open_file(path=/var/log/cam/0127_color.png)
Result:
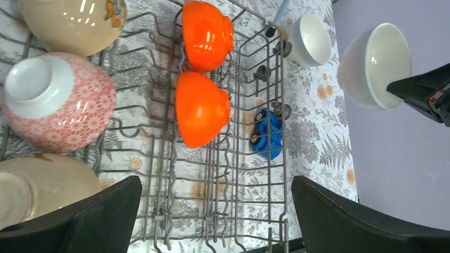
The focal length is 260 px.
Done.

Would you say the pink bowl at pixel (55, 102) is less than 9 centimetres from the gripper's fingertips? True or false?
False.

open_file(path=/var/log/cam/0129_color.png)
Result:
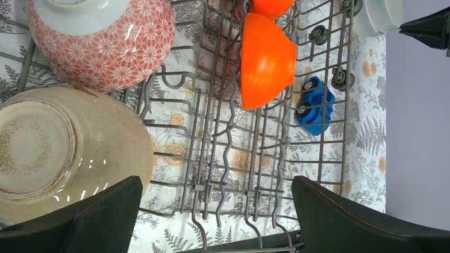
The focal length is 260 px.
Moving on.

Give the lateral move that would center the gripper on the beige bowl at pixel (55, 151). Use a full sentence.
The side offset from the fingertips to the beige bowl at pixel (55, 151) works out to 9.5 centimetres left.

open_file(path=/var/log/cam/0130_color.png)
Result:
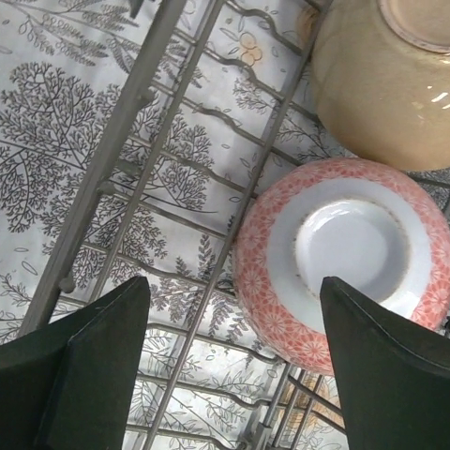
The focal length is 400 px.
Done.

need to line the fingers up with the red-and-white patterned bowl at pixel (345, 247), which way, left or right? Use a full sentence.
The red-and-white patterned bowl at pixel (345, 247) lies to the gripper's right.

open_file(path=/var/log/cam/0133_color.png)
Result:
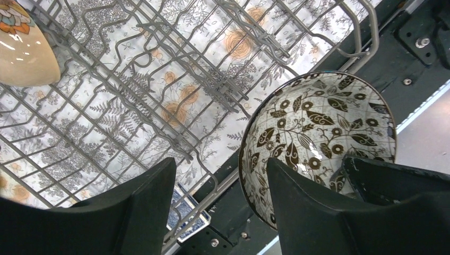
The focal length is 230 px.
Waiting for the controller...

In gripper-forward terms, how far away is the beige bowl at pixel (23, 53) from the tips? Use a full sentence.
The along-axis distance from the fingertips to the beige bowl at pixel (23, 53) works out to 16.4 centimetres.

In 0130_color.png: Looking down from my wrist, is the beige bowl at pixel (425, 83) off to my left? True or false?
False.

